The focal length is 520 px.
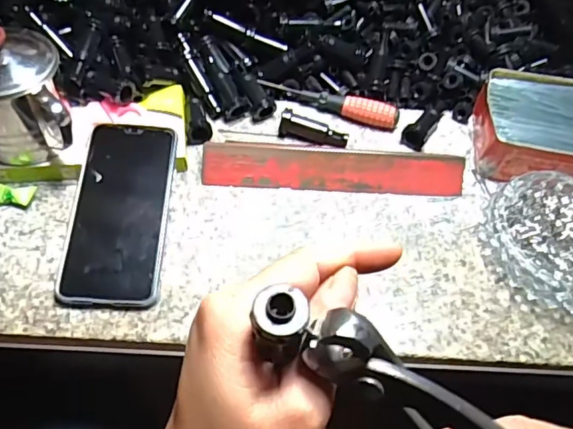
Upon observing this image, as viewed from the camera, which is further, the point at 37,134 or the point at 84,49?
the point at 84,49

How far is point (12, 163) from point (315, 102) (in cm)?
28.5

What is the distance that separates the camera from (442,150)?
1.680 feet

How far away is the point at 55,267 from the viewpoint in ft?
1.347

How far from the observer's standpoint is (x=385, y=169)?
0.470 m

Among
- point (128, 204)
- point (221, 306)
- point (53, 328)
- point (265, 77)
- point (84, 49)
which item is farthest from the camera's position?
point (265, 77)

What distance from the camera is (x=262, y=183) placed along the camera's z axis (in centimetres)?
46.3

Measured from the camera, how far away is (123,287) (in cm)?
39.1

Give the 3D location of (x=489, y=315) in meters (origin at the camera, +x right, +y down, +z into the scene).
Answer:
(0.159, 0.079, 0.411)

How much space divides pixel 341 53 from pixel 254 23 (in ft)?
0.323

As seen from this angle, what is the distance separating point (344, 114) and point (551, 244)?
219 millimetres

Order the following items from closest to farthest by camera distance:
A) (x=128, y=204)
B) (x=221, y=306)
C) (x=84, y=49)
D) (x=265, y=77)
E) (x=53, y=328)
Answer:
1. (x=221, y=306)
2. (x=53, y=328)
3. (x=128, y=204)
4. (x=84, y=49)
5. (x=265, y=77)

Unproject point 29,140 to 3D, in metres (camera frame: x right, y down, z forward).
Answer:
(-0.214, -0.062, 0.432)

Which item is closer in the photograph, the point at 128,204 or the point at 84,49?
the point at 128,204

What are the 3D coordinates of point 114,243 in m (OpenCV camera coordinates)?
(-0.134, 0.023, 0.406)

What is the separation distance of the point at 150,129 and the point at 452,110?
301 millimetres

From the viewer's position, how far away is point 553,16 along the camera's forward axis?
22.27 inches

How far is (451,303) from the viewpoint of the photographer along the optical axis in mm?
414

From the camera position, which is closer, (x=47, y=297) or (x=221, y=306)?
(x=221, y=306)

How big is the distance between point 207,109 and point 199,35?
88 millimetres

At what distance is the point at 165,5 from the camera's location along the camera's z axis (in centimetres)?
54.2

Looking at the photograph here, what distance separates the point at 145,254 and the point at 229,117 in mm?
172

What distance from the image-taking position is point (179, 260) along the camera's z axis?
1.375 feet
